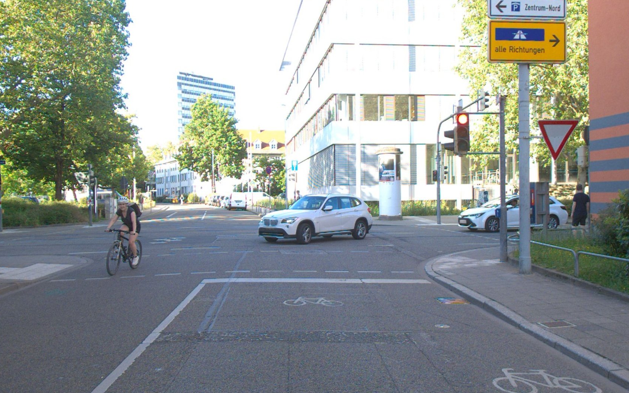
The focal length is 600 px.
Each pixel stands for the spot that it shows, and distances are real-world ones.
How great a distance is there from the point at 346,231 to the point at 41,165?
30306 millimetres

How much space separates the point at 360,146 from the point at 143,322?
36403 millimetres

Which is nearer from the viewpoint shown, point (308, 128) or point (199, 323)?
point (199, 323)

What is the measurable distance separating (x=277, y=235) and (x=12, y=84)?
23.9 metres

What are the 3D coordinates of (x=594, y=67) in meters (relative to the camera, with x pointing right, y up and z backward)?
(7.95, 3.49, -17.03)

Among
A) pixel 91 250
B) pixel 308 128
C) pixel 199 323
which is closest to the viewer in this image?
pixel 199 323

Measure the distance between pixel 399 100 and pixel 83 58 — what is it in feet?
94.4

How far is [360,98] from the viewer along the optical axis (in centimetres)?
4762

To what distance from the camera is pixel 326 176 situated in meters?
51.8

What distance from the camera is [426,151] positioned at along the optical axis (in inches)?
2231

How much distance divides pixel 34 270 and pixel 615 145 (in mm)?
15042

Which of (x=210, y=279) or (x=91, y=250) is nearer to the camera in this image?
(x=210, y=279)

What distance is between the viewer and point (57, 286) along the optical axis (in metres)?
11.5

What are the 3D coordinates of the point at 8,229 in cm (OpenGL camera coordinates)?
(-1654, -172, -3273)

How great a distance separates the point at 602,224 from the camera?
37.9 ft

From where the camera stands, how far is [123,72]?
35591mm

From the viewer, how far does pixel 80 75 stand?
34.2 metres

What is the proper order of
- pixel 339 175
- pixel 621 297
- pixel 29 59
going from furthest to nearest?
pixel 339 175 > pixel 29 59 > pixel 621 297

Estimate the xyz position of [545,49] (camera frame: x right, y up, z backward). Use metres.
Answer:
(4.30, 2.60, -11.16)

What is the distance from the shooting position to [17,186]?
75.4 metres

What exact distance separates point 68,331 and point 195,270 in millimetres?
5471

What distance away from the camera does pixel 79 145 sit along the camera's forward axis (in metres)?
37.4

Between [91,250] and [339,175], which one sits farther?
[339,175]
